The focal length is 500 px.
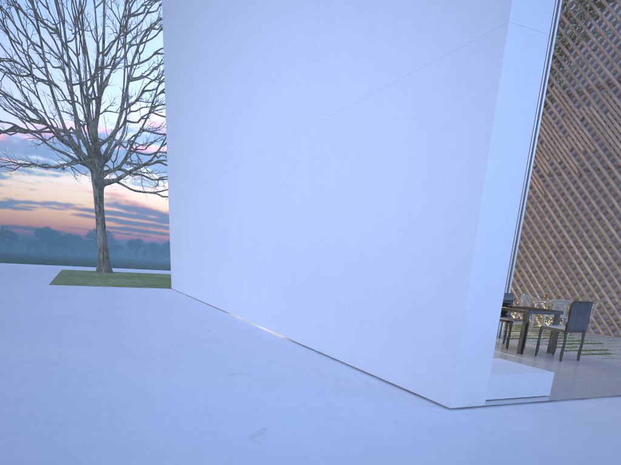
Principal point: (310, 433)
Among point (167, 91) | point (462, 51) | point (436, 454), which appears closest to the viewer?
point (436, 454)

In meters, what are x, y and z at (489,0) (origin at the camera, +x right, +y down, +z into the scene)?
(0.64, -1.54, 1.78)

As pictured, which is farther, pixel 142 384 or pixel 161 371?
pixel 161 371

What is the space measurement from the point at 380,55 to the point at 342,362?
1547 mm

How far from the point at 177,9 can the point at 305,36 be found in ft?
15.6

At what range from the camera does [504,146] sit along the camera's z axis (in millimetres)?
1853

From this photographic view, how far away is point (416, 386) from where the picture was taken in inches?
93.1

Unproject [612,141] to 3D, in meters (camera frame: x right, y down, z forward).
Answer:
(3.09, -2.98, 5.10)

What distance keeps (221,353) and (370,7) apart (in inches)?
76.1

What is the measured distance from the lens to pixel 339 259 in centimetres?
296

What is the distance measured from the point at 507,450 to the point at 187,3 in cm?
698

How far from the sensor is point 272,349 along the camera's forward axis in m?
3.39

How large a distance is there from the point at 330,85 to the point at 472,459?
2.50 metres

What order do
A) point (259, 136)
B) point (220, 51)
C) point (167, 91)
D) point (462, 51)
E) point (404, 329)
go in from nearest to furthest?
point (462, 51) < point (404, 329) < point (259, 136) < point (220, 51) < point (167, 91)

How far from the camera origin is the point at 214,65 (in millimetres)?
5084

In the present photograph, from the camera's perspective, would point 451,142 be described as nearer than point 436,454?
No

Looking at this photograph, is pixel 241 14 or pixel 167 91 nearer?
pixel 241 14

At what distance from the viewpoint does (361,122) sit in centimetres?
262

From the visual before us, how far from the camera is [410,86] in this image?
2.22 m

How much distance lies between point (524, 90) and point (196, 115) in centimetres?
531

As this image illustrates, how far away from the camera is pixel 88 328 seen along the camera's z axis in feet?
12.5

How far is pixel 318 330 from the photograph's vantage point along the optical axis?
131 inches

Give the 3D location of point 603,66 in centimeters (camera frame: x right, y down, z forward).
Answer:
(299, -375, 509)
